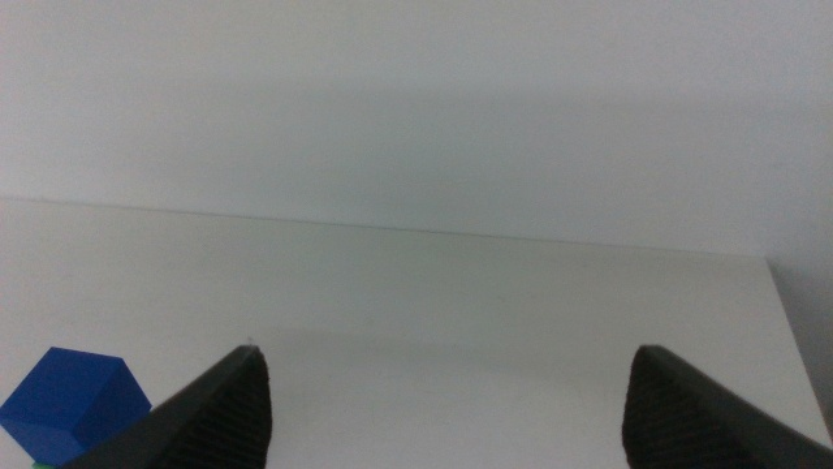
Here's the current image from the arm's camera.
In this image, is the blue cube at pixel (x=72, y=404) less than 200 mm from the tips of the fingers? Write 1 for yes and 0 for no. 0
